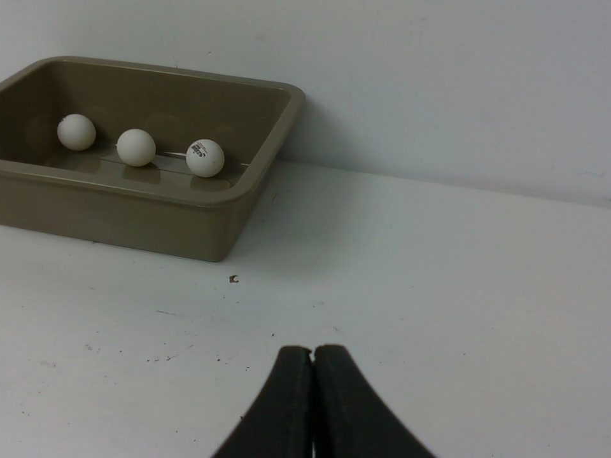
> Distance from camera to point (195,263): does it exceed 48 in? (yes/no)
no
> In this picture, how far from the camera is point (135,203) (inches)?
Maybe 18.5 in.
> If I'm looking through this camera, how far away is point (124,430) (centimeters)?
37.6 cm or so.
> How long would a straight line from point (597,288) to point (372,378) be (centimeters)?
I'd say 22.8 cm.
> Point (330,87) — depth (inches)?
23.9 in from the camera.
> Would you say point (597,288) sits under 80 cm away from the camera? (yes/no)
yes
